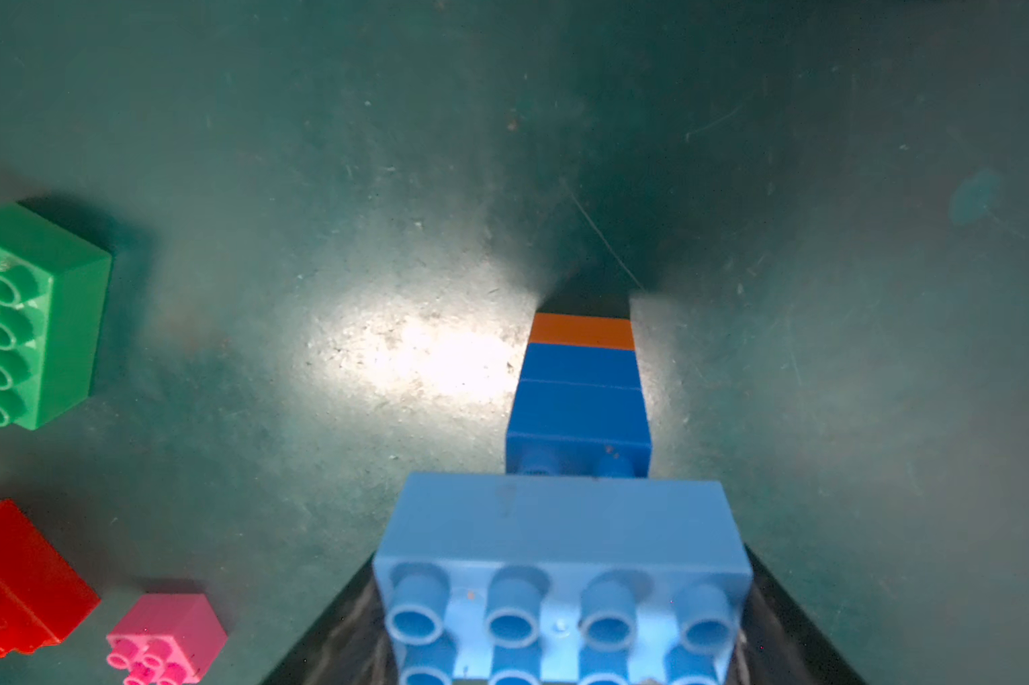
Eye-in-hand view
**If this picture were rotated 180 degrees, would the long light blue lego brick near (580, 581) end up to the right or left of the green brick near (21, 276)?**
Left

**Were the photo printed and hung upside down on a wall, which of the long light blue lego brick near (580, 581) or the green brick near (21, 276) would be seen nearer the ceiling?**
The long light blue lego brick

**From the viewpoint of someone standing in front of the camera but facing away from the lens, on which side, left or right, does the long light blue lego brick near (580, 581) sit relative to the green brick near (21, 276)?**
Right

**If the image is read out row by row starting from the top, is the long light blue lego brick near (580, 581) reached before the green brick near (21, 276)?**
No

